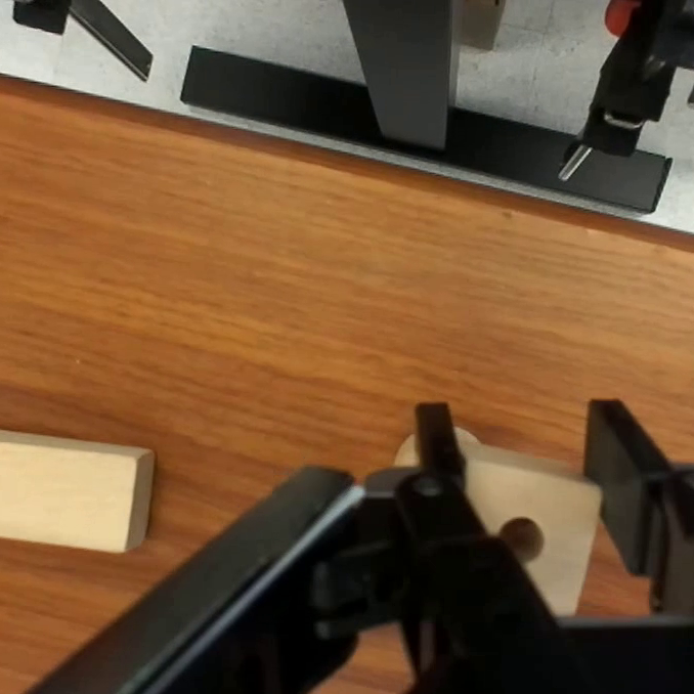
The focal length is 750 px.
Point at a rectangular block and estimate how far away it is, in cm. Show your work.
Pixel: (23, 487)
Endpoints: (32, 540), (46, 437)
Size in pixels = sqrt((46 - 32)^2 + (540 - 437)^2) = 104 px
Real size: about 3.0 cm
Distance = focal length * real size / size in pixels = 750 * 3.0 / 104 = 21.6 cm
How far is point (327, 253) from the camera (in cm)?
22.2
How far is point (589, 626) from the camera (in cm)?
8.6
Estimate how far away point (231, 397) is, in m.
0.227
